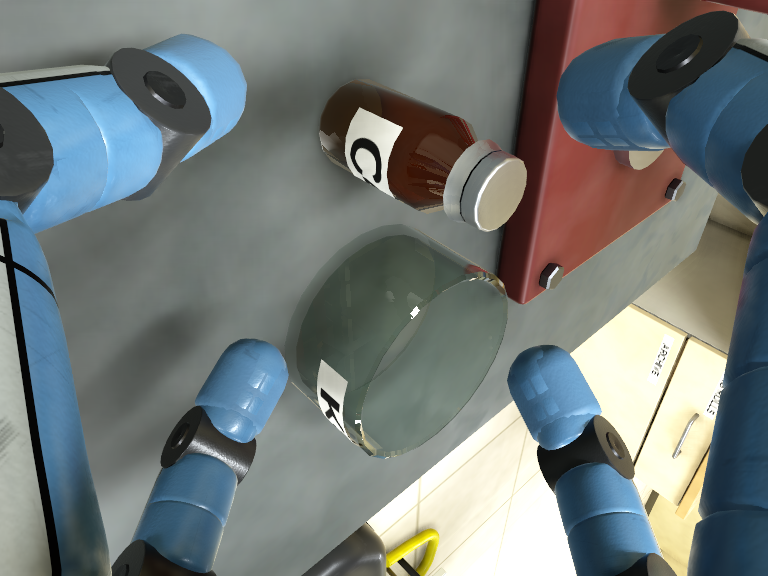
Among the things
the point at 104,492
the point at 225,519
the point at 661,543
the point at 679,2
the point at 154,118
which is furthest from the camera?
the point at 661,543

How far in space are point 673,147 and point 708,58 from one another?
12 millimetres

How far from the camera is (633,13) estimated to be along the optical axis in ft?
0.804

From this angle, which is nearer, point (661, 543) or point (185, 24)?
point (185, 24)

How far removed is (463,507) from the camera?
323.3 centimetres

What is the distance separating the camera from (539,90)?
0.803ft

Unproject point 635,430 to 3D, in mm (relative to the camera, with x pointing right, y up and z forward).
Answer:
(757, -429, 1894)

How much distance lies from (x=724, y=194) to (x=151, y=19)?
124 millimetres

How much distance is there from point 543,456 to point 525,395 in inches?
0.58

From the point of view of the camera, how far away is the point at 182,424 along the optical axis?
0.151 meters

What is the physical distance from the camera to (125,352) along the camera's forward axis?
181 millimetres

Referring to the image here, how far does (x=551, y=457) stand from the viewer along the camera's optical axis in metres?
0.148

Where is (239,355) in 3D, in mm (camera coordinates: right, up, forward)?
(-35, -16, 153)

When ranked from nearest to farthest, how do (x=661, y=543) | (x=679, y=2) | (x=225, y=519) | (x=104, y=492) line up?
(x=225, y=519) → (x=104, y=492) → (x=679, y=2) → (x=661, y=543)

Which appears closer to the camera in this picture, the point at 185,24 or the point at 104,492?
the point at 185,24

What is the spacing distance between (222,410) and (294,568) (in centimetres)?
20.2

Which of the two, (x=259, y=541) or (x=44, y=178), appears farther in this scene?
(x=259, y=541)

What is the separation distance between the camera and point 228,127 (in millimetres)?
112

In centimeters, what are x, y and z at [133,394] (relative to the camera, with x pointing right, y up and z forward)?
(-7.6, -3.2, 19.0)

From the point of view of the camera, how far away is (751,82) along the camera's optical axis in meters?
0.074

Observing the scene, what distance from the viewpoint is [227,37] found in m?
0.156

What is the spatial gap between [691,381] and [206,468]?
175.9 cm

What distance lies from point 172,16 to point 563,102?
0.092 metres
